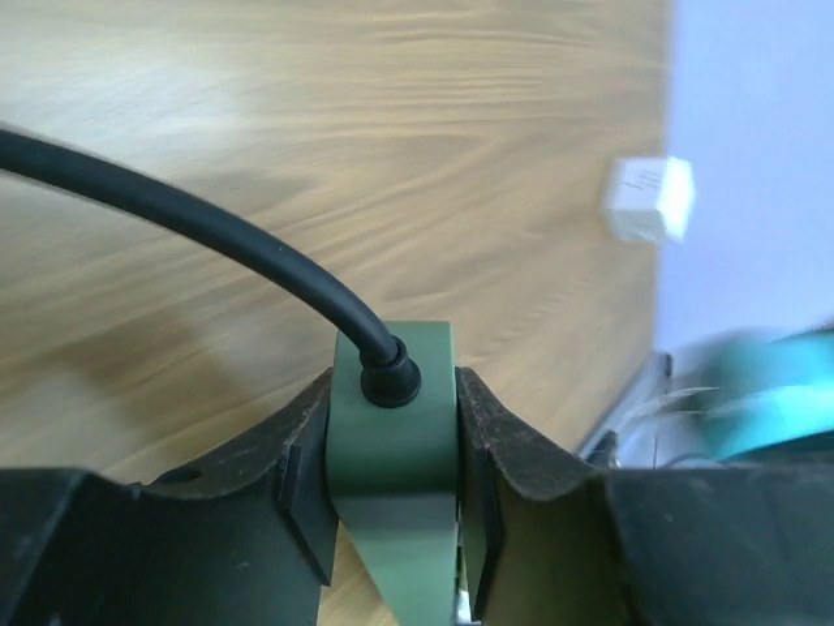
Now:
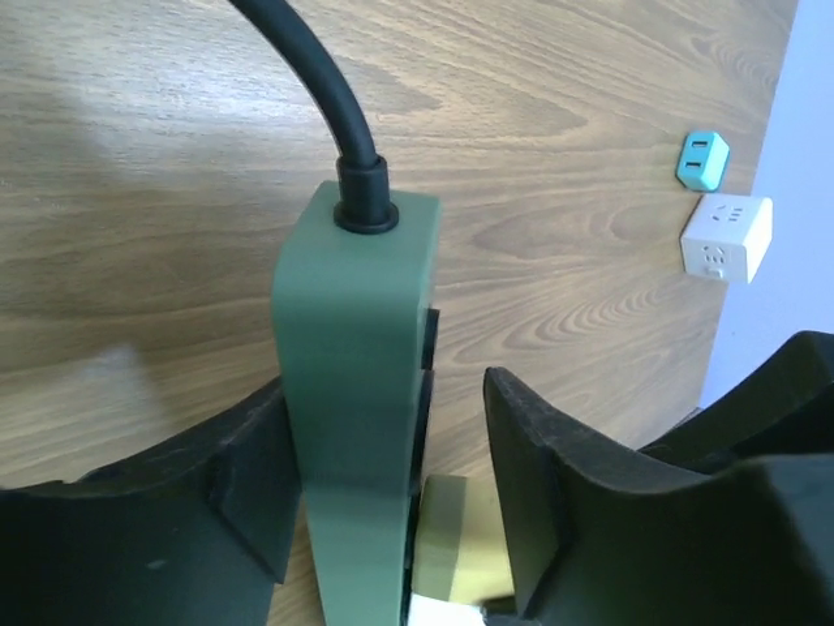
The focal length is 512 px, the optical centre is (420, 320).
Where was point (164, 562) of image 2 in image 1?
on the gripper
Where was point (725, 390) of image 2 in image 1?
[672, 331]
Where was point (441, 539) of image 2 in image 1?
moved
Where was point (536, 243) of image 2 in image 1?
[451, 272]
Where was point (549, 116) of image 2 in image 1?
[438, 149]
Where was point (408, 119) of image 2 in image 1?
[285, 209]
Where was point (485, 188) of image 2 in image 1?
[385, 243]
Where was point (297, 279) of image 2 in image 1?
moved
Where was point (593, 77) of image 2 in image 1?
[477, 94]
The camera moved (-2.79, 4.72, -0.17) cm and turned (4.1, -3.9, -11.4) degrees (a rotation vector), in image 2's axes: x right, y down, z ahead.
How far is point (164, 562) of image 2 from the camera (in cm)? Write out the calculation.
Match in image 1: it moves with the camera, so can't triangulate
Depth: about 7.2 cm
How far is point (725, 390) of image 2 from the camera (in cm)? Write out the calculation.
Match in image 1: (672, 331)
Lens distortion: small
Without the rotation = (672, 331) rotated by (-4.1, 3.9, 11.4) degrees = (708, 424)
Disparity in y = 424 - 390 = 34 px
Pixels from centre = 424 - 320 = 104 px
Depth = (focal length * move down - pixels from centre * move ahead) / disparity = (512 * 4.72 - 104 * (-0.17)) / 34 = (2416.64 - (-17.68)) / 34 = 2434.32 / 34 = 71.6 cm
